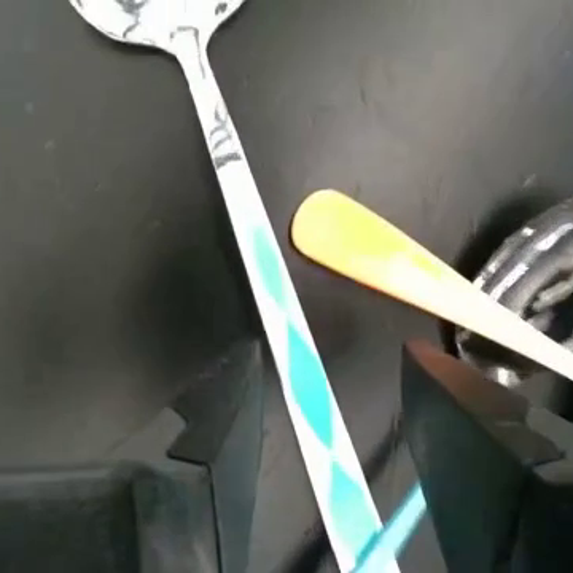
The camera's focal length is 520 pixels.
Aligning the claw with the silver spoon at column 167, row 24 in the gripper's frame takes 3.3cm to the left and 6.8cm up.
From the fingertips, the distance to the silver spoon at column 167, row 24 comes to 7.9cm.
